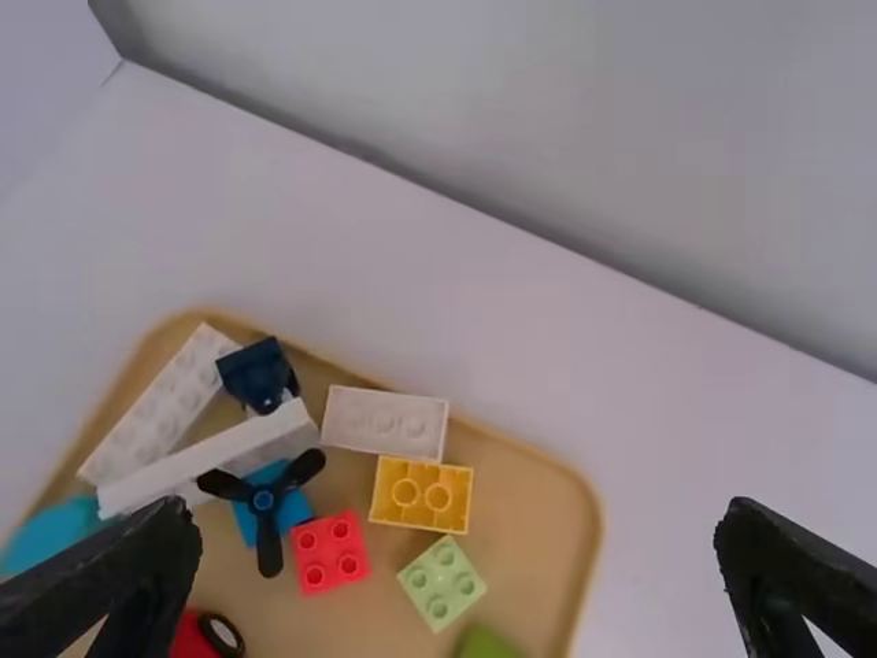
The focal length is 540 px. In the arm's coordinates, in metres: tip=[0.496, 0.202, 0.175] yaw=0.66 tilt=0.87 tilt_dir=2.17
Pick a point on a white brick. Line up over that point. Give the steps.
White brick: pixel (387, 422)
Where the gripper would land: (427, 553)
Offset right in the image: about -0.022 m
Offset up in the image: about 0.064 m
Image right, in the arm's axes = (cos(yaw), sin(yaw)) = (cos(0.66), sin(0.66)) = (0.790, 0.613)
Image up, in the arm's axes = (-sin(yaw), cos(yaw)) = (-0.613, 0.790)
Move = offset right * image right + offset up * image up = -0.022 * (0.790, 0.613) + 0.064 * (-0.613, 0.790) = (-0.057, 0.037) m
Target = tip + move = (0.496, 0.202) + (-0.057, 0.037) = (0.439, 0.239) m
Distance to move = sqrt((-0.057)^2 + 0.037^2) = 0.068 m
Lined up to begin with (within 0.02 m)? 0.068 >= 0.02, so no
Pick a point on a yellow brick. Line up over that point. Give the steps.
Yellow brick: pixel (424, 494)
Where the gripper would land: (427, 553)
Offset right in the image: about -0.002 m
Offset up in the image: about 0.027 m
Image right, in the arm's axes = (cos(yaw), sin(yaw)) = (cos(0.66), sin(0.66)) = (0.790, 0.613)
Image up, in the arm's axes = (-sin(yaw), cos(yaw)) = (-0.613, 0.790)
Move = offset right * image right + offset up * image up = -0.002 * (0.790, 0.613) + 0.027 * (-0.613, 0.790) = (-0.018, 0.020) m
Target = tip + move = (0.496, 0.202) + (-0.018, 0.020) = (0.478, 0.222) m
Distance to move = sqrt((-0.018)^2 + 0.020^2) = 0.027 m
Lined up to begin with (within 0.02 m)? 0.027 >= 0.02, so no
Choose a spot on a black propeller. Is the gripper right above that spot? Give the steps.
Black propeller: pixel (266, 494)
Where the gripper would land: (427, 553)
Offset right in the image: about -0.078 m
Offset up in the image: about 0.026 m
Image right, in the arm's axes = (cos(yaw), sin(yaw)) = (cos(0.66), sin(0.66)) = (0.790, 0.613)
Image up, in the arm's axes = (-sin(yaw), cos(yaw)) = (-0.613, 0.790)
Move = offset right * image right + offset up * image up = -0.078 * (0.790, 0.613) + 0.026 * (-0.613, 0.790) = (-0.078, -0.027) m
Target = tip + move = (0.496, 0.202) + (-0.078, -0.027) = (0.418, 0.175) m
Distance to move = sqrt((-0.078)^2 + (-0.027)^2) = 0.083 m
Lined up (within 0.02 m)? 0.083 >= 0.02, so no
